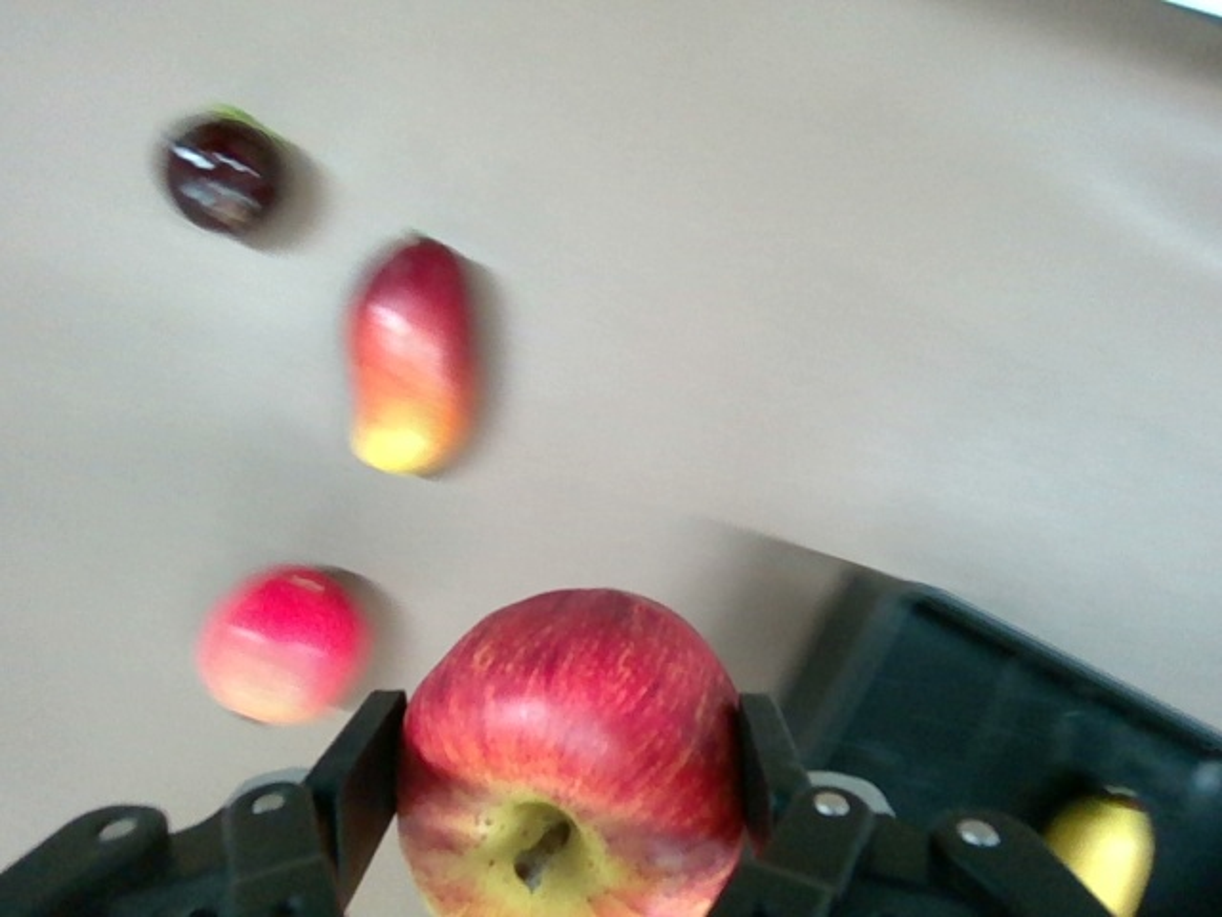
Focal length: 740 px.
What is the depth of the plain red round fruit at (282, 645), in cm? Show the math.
Physical span ≈ 8.0 cm
Endpoints: (235, 590), (335, 707)
Apparent span = √((335 - 235)² + (707 - 590)²) = 154 px
Depth = focal length · physical span / apparent span = 740 · 8.0 / 154 = 38.4 cm
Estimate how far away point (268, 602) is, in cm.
37.2
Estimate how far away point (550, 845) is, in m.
0.139
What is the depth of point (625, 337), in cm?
40.7
